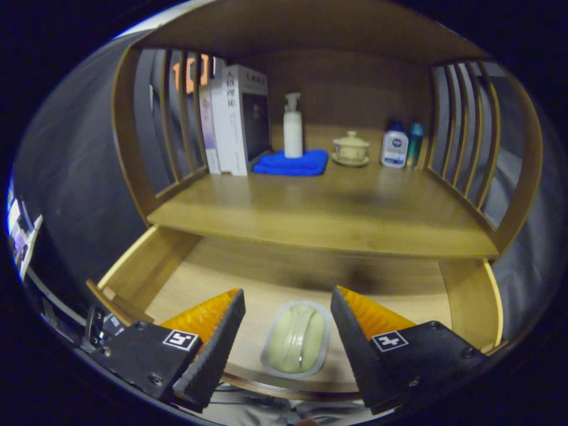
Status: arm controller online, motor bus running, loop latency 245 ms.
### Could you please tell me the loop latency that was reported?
245 ms

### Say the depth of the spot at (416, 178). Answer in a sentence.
It's roughly 33.6cm from the lens.

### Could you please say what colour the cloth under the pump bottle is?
Bright blue

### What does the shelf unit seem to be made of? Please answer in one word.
Wood

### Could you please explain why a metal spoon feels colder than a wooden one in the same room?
Metal conducts heat away from your hand faster than wood does.

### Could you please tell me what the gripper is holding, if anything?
The gripper's jaws are open and it isn't holding anything.

